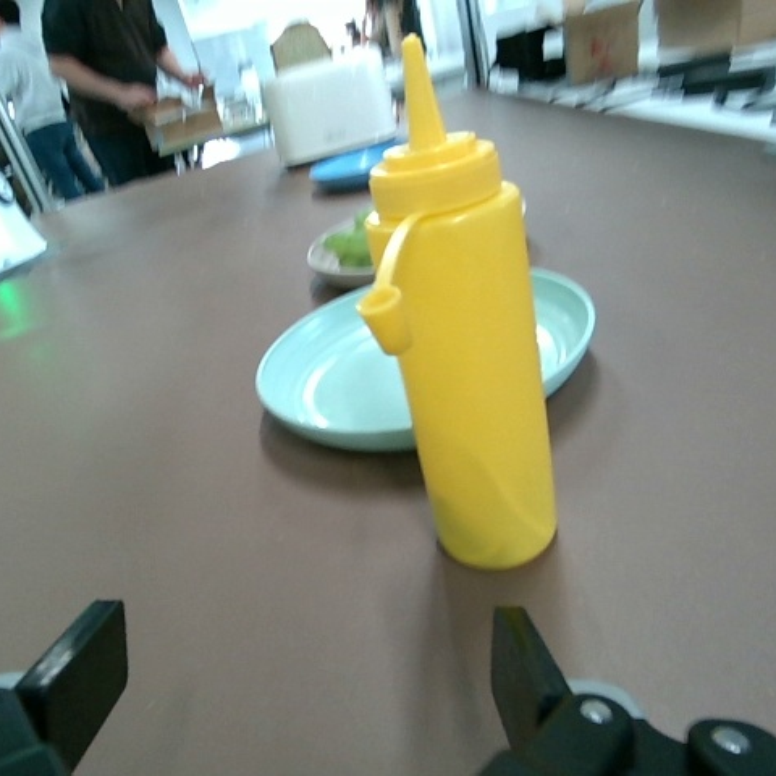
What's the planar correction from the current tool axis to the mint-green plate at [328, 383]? Left 0.4 centimeters, up 3.8 centimeters.
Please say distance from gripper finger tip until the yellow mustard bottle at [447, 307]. About 9.2 centimeters.
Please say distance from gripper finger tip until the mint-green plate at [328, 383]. About 23.3 centimeters.
